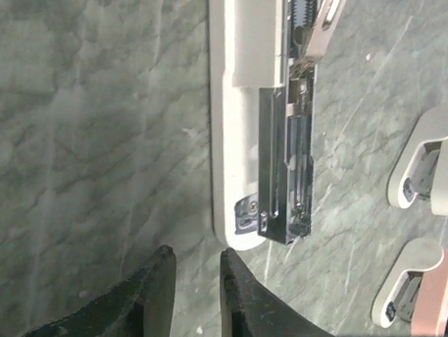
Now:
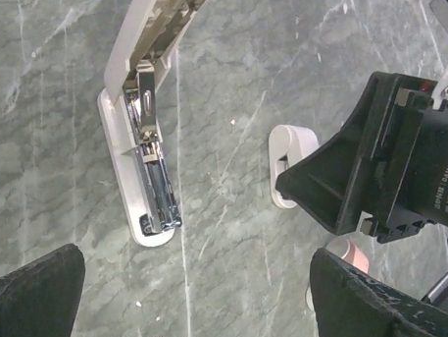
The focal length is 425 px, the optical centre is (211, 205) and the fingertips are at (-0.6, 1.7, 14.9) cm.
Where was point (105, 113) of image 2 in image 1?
out of view
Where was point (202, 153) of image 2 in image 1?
[324, 101]
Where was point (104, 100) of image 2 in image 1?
out of view
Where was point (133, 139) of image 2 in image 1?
[279, 65]
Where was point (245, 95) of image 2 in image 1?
[391, 17]
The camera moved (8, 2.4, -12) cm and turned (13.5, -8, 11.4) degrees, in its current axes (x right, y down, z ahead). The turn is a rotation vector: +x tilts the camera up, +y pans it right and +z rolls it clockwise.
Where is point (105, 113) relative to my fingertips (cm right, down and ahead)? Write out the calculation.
Match in image 1: out of view, so can't triangulate
Depth ≈ 26.1 cm
Right of the camera = (x - centre x) × depth / focal length = (105 - 211) × 26.1 / 425 = -6.5 cm
Down from the camera = (y - centre y) × depth / focal length = (113 - 205) × 26.1 / 425 = -5.6 cm
Offset = (right, down, depth) - fingertips = (-6.5, -5.6, 26.1) - (-0.6, 1.7, 14.9) = (-5.9, -7.3, 11.2) cm
Between the fingers? no
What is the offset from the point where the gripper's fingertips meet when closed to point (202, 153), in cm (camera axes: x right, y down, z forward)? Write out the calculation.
Match in image 1: (324, 101)
Lens distortion: small
Corrected for the turn = (324, 101) rotated by (-13.5, 8, -11.4) degrees = (371, 174)
Shift in x = 371 - 202 = 169 px
Pixels from centre = 371 - 211 = 160 px
Depth = (focal length × move right - pixels from centre × move ahead) / shift = (425 × 8 - 160 × (-12)) / 169 = (3400 - (-1920)) / 169 = 5320 / 169 = 31.5 cm
Right of the camera = (x - centre x) × depth / focal length = (202 - 211) × 31.5 / 425 = -0.7 cm
Down from the camera = (y - centre y) × depth / focal length = (153 - 205) × 31.5 / 425 = -3.9 cm
Offset = (right, down, depth) - fingertips = (-0.7, -3.9, 31.5) - (-0.6, 1.7, 14.9) = (-0.1, -5.6, 16.6) cm
Between the fingers? no
